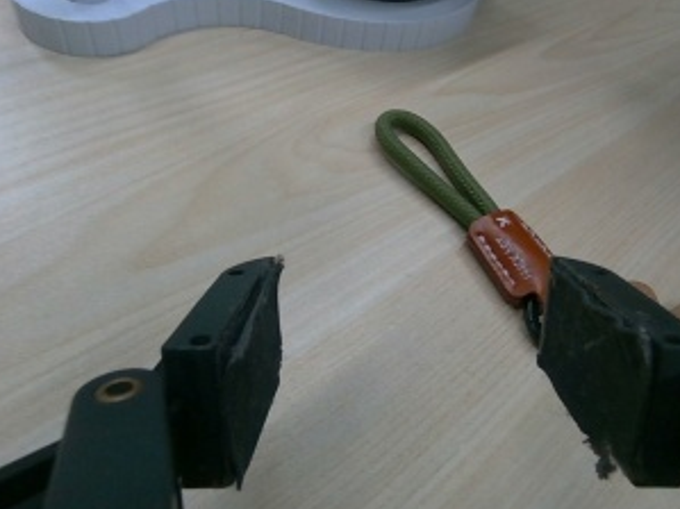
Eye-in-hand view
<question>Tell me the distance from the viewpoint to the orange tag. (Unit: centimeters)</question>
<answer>~16.4 cm</answer>
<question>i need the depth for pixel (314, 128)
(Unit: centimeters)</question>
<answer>~20.6 cm</answer>
